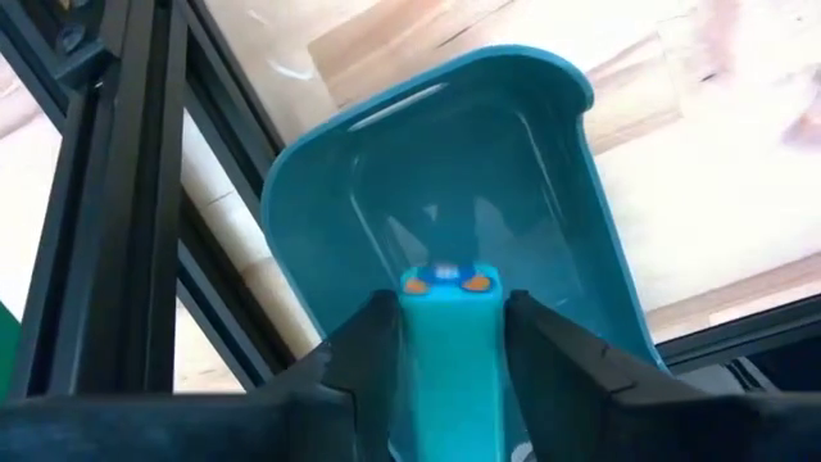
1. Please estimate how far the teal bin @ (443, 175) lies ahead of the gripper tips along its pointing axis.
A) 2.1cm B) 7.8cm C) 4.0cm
B
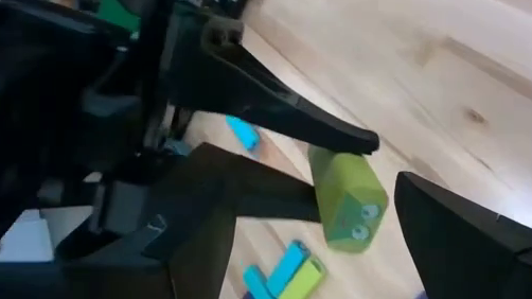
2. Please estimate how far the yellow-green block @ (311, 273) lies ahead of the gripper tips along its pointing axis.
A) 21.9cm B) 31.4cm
A
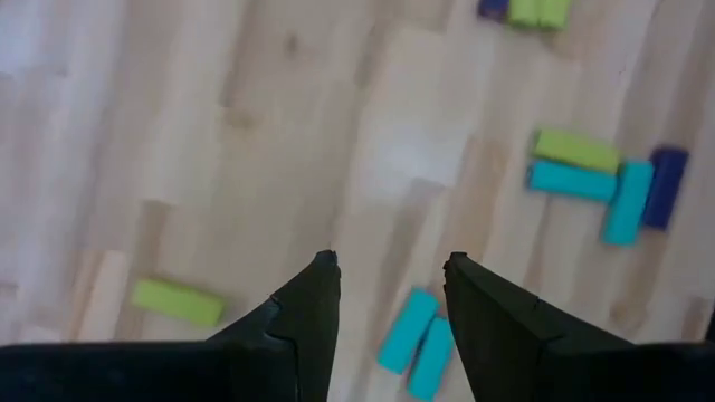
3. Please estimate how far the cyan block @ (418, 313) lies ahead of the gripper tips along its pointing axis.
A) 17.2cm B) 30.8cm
A
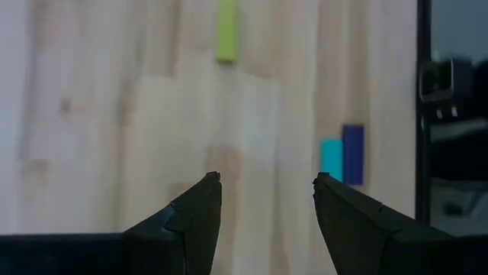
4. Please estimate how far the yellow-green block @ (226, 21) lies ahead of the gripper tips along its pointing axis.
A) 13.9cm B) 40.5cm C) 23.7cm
C
